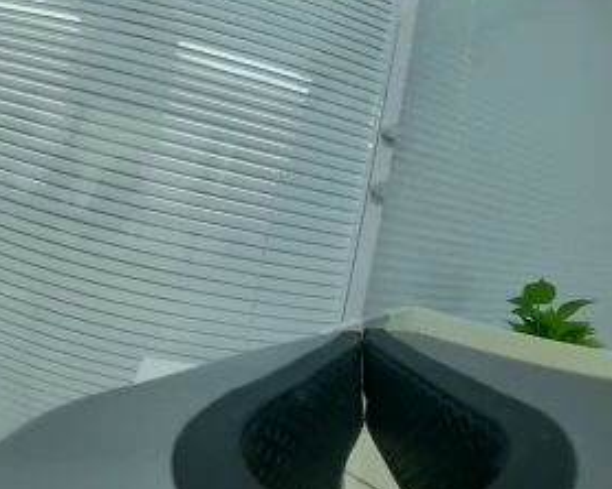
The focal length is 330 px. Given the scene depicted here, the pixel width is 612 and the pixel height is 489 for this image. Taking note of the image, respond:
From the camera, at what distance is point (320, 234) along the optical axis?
0.570m

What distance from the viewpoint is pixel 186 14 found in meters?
0.475

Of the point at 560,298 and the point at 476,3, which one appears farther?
the point at 560,298

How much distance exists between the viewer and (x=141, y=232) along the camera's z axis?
1.692 feet

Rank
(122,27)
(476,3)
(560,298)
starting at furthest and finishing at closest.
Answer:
(560,298) > (476,3) > (122,27)

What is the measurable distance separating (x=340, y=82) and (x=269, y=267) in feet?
1.134

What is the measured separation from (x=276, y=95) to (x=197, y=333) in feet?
1.359

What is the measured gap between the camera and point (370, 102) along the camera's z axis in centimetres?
55.6

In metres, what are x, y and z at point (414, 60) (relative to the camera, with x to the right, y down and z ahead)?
(0.208, -0.360, 0.561)

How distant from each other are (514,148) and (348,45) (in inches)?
17.15

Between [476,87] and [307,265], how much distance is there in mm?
514

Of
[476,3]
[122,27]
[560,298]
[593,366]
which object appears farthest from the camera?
[560,298]

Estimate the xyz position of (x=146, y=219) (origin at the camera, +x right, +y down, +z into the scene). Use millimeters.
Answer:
(-252, -34, 515)

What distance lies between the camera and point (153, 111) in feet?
1.616

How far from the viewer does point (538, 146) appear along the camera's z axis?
0.644 metres

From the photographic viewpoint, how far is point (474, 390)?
6.8 centimetres

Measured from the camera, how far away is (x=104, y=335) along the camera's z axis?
0.523m

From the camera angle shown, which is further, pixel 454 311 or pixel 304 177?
pixel 454 311

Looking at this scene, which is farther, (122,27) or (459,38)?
(459,38)

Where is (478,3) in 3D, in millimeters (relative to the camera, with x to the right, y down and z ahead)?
(389, -553, 569)

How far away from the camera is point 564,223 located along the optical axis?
0.686 m

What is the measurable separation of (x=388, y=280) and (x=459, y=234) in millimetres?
177

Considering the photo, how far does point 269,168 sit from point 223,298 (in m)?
0.225
